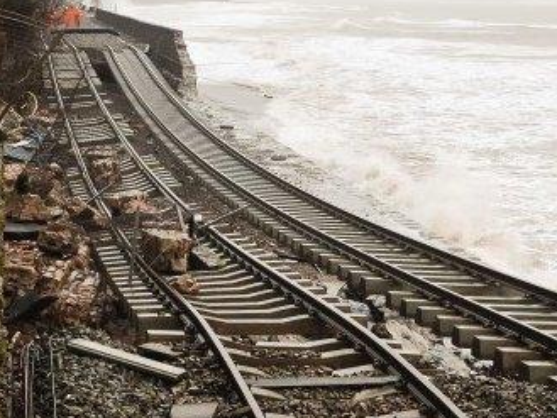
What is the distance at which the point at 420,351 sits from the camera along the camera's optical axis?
1017 cm

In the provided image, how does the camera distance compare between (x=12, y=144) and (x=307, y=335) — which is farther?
(x=12, y=144)

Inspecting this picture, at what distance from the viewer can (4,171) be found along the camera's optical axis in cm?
1467

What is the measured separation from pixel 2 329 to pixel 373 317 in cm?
421

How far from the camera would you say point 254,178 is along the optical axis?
1981cm

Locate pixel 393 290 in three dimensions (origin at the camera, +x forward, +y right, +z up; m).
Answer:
(12.00, 1.44, -1.02)

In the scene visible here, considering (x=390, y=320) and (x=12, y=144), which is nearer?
(x=390, y=320)

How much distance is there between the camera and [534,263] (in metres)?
16.6

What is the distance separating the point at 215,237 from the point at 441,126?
838 inches

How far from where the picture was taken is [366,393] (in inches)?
332

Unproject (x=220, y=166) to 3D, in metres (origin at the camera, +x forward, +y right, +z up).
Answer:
(20.85, -1.22, 0.91)

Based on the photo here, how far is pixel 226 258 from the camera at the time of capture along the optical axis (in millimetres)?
13308

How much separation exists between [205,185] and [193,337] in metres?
9.03

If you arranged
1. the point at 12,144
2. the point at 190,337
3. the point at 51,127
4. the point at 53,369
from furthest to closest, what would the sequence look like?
the point at 51,127 > the point at 12,144 > the point at 190,337 > the point at 53,369

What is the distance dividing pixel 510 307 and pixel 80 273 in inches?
197

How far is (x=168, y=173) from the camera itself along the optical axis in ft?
64.4

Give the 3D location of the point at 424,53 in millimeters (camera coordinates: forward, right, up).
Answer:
(75586, 11482, 12306)

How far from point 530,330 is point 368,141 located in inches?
796

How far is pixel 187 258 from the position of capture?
12522 millimetres

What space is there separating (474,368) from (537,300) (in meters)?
2.14

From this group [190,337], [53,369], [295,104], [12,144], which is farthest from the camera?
[295,104]

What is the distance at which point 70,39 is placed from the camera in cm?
4068
